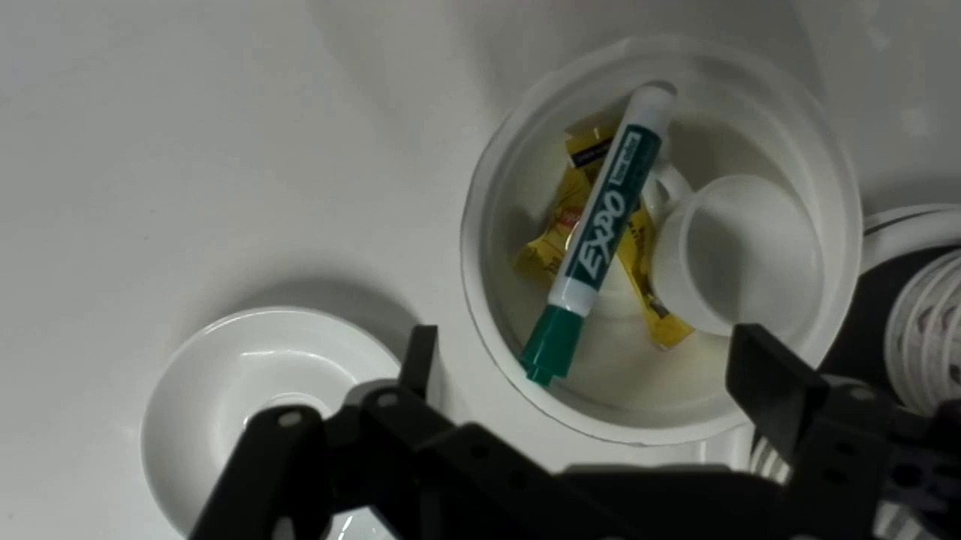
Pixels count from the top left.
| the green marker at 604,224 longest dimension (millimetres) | 117 |
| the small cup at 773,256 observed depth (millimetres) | 203 |
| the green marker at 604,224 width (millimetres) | 16 |
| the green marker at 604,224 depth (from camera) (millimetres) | 189 |
